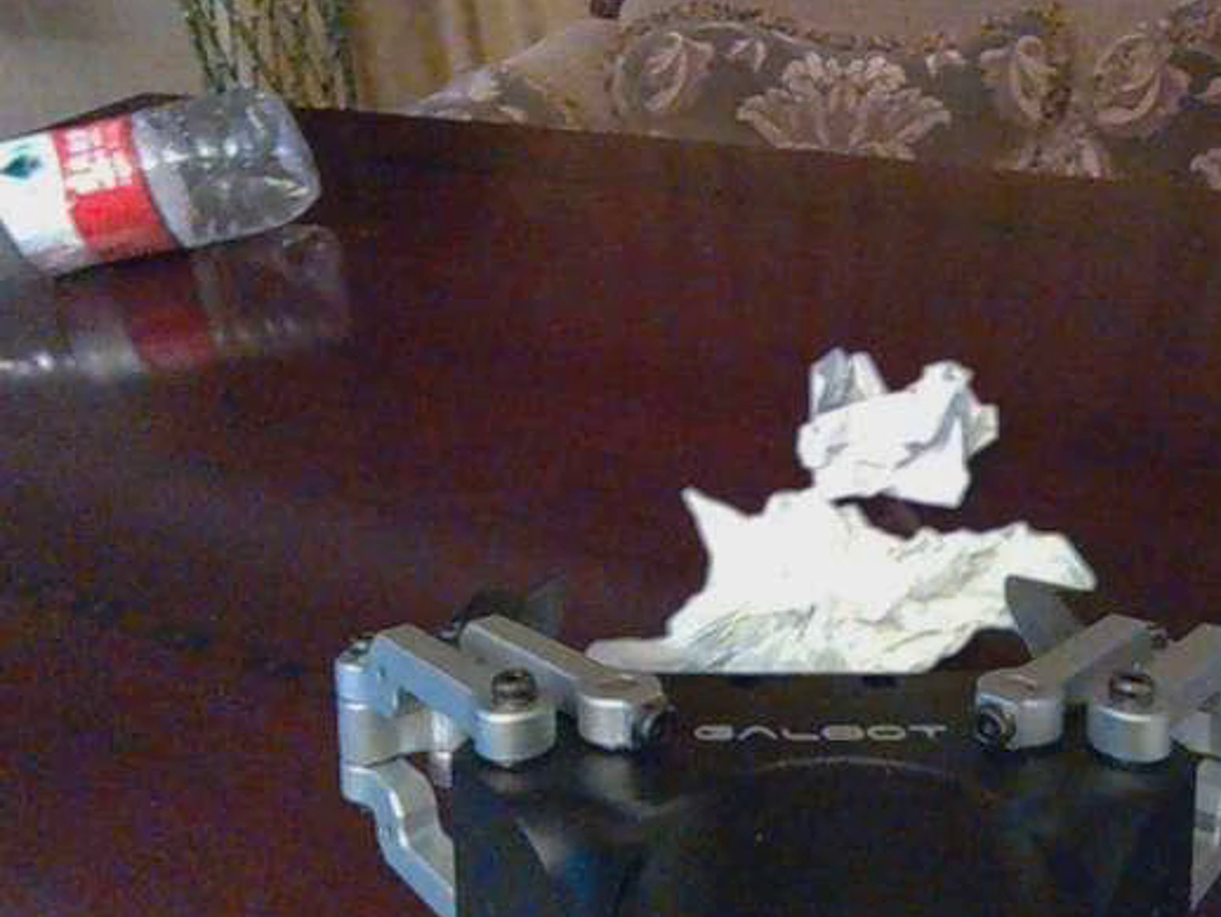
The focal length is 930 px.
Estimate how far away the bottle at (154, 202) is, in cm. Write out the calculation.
Physical size ≈ 5.9 cm
Edge pixels: (136, 114), (164, 251)
Apparent size = √((164 - 136)² + (251 - 114)²) = 140 px
Distance = focal length × physical size / apparent size = 930 × 5.9 / 140 = 39.2 cm
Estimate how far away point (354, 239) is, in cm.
43.6
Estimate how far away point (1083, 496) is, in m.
0.271
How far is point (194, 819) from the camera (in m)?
0.200
